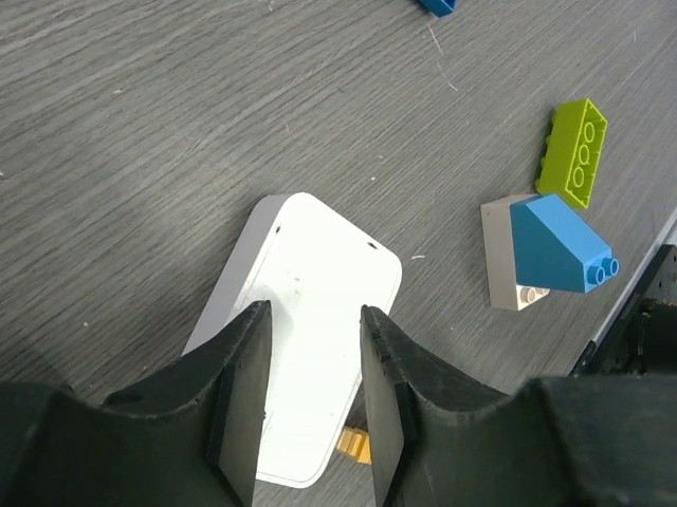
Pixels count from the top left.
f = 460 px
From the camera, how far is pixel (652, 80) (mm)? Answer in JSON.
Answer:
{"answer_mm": 413}
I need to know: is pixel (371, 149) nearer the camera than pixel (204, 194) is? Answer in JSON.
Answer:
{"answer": false}
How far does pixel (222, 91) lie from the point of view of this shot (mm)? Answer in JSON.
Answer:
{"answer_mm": 171}
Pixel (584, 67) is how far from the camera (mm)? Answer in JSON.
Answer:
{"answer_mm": 338}
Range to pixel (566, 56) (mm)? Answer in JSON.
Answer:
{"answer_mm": 321}
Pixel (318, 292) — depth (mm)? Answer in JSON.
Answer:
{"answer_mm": 175}
